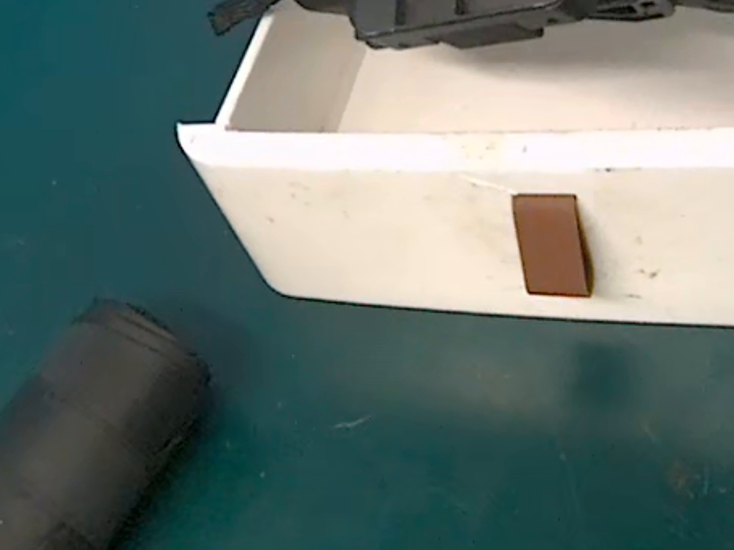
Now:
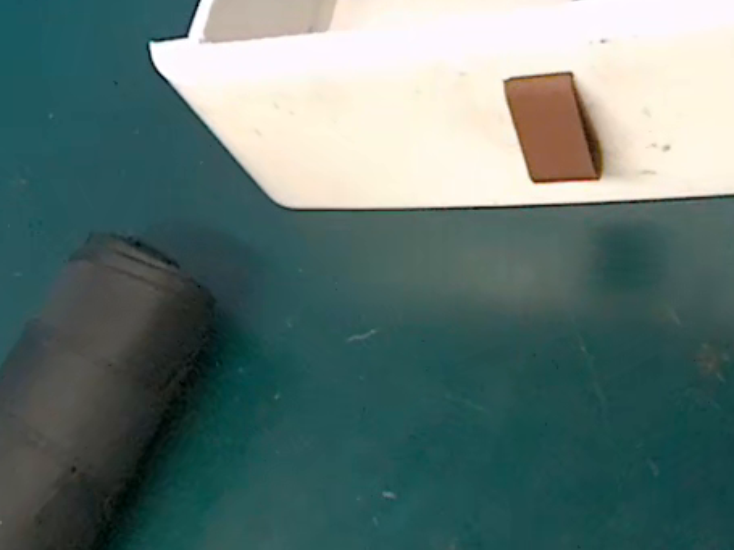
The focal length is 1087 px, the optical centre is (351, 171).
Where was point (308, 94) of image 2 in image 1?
[326, 189]
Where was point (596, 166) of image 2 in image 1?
[587, 285]
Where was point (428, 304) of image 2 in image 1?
[415, 399]
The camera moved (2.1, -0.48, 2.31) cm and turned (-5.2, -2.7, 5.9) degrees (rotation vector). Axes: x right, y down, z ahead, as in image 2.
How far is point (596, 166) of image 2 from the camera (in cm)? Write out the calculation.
Same point in image 1: (587, 285)
Lens distortion: small
Without the rotation = (587, 285) rotated by (5.2, 2.7, -5.9) degrees = (646, 159)
Parallax in x = 646 - 596 = 50 px
Pixels from centre = 646 - 351 = 295 px
Depth = (focal length * move right - pixels from centre * move ahead) / parallax = (1087 * 2.1 - 295 * 2.31) / 50 = (2282.7 - 681.45) / 50 = 1601.25 / 50 = 32.0 cm
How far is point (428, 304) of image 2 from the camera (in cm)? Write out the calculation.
Same point in image 1: (415, 399)
Lens distortion: small, but non-square pixels can throw off triangulation
Estimated depth ≈ 36.6 cm
